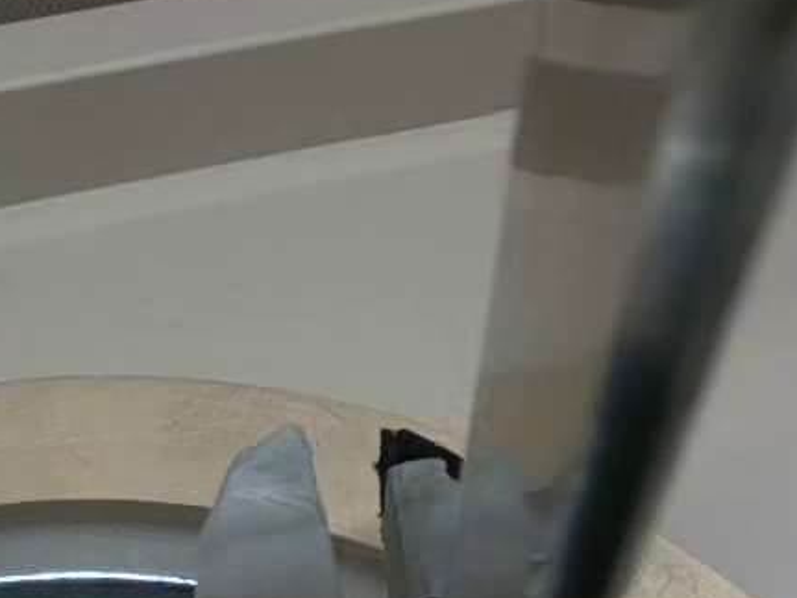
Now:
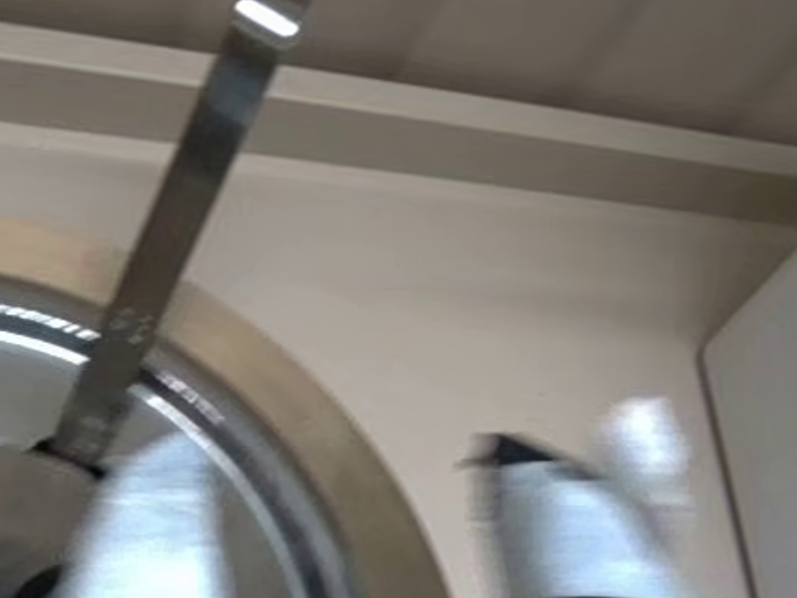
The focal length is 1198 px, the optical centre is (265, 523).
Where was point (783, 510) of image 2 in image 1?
out of view
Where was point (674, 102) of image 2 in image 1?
out of view
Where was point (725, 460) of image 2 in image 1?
out of view
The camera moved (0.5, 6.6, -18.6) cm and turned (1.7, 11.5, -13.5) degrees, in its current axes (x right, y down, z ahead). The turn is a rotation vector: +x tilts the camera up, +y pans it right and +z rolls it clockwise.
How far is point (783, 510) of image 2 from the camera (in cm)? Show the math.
In image 1: out of view, so can't triangulate
Depth by eye: about 40.4 cm
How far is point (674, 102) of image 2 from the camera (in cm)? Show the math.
In image 1: out of view, so can't triangulate
Depth by eye: about 46.6 cm
